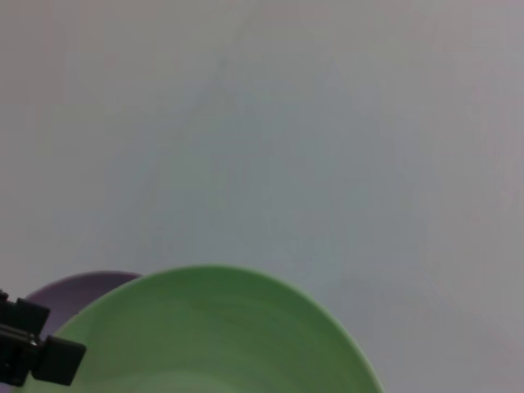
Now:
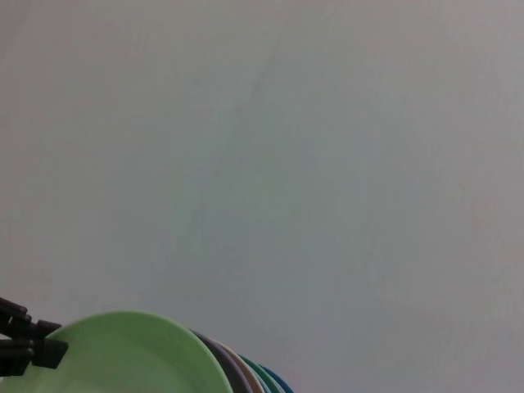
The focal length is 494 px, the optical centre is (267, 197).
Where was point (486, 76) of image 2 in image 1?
[482, 57]
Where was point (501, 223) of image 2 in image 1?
[473, 206]
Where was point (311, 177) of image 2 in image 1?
[292, 135]
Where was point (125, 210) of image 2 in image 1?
[91, 141]
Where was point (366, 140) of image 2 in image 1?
[353, 105]
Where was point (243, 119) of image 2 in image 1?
[228, 63]
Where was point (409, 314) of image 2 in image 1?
[372, 284]
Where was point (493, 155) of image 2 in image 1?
[476, 139]
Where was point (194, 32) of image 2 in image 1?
out of view
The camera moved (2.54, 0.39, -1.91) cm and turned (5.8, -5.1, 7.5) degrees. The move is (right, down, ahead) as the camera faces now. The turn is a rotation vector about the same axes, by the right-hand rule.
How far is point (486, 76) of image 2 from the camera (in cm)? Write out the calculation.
Same point in image 1: (482, 57)
Lens distortion: small
Without the rotation = (482, 57) rotated by (-5.8, 5.1, -7.5) degrees = (512, 75)
Parallax in x = 512 − 486 = 26 px
Pixels from centre = 512 − 267 = 245 px
Depth = (focal length × move right − pixels from centre × move ahead) / parallax = (494 × 2.54 − 245 × (-1.91)) / 26 = (1254.76 − (-467.95)) / 26 = 1722.71 / 26 = 66.3 cm
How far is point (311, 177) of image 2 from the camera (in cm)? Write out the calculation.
Same point in image 1: (292, 135)
Lens distortion: small
Without the rotation = (292, 135) rotated by (-5.8, 5.1, -7.5) degrees = (331, 179)
Parallax in x = 331 − 311 = 20 px
Pixels from centre = 331 − 267 = 64 px
Depth = (focal length × move right − pixels from centre × move ahead) / parallax = (494 × 2.54 − 64 × (-1.91)) / 20 = (1254.76 − (-122.24)) / 20 = 1377 / 20 = 68.8 cm
